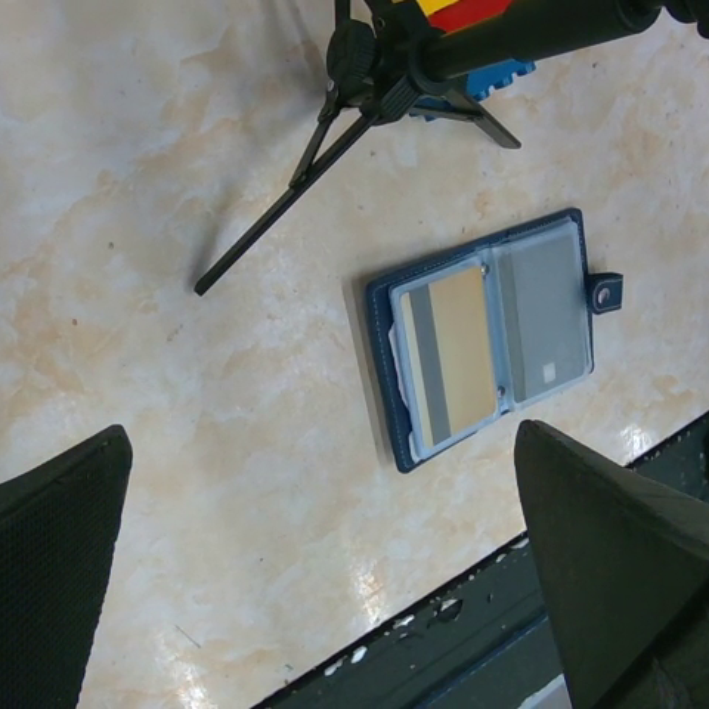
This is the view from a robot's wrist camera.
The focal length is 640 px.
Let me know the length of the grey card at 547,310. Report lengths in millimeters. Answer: 91 millimeters
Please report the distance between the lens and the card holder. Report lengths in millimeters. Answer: 346 millimeters
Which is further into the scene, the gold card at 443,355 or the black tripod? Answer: the gold card
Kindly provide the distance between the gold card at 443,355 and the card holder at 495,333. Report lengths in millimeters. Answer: 37 millimeters
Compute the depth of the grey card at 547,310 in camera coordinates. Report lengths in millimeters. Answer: 361 millimeters
